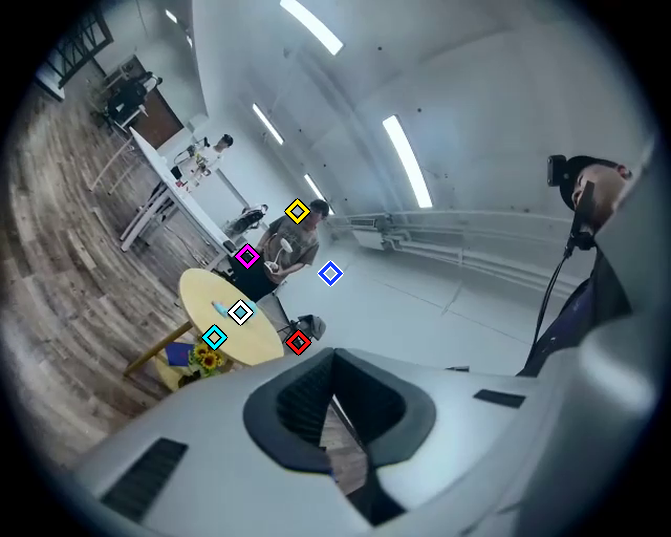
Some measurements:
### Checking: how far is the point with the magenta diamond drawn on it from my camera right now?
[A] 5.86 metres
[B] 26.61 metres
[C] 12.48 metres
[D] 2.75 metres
D

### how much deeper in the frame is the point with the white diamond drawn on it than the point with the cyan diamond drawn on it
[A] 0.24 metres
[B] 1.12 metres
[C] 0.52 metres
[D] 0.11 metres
A

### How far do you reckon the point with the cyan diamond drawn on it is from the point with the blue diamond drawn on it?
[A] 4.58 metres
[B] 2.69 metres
A

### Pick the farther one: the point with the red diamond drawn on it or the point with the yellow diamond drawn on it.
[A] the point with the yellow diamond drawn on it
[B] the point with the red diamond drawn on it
A

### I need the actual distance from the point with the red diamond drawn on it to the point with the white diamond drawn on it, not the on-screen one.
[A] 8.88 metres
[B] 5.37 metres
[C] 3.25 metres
C

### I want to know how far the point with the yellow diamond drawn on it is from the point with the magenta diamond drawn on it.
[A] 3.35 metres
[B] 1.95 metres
A

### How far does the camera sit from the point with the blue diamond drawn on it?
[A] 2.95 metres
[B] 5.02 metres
B

